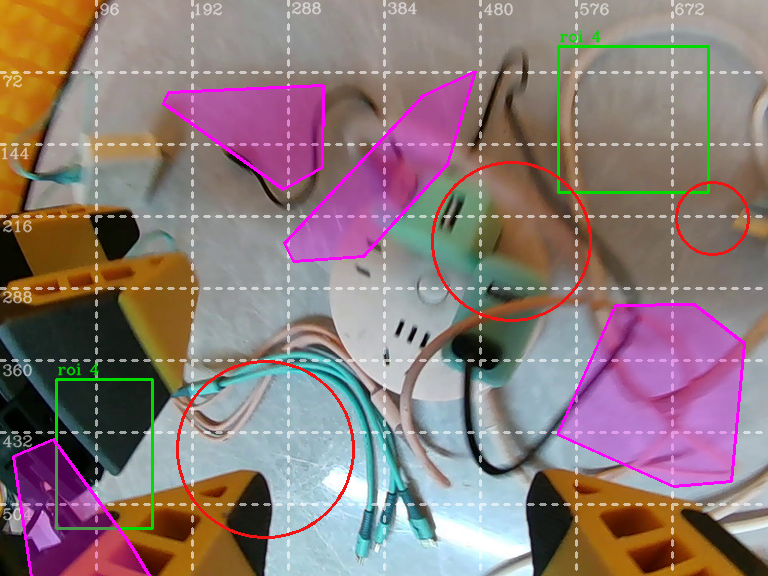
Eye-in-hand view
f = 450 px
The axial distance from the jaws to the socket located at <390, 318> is 11 cm.
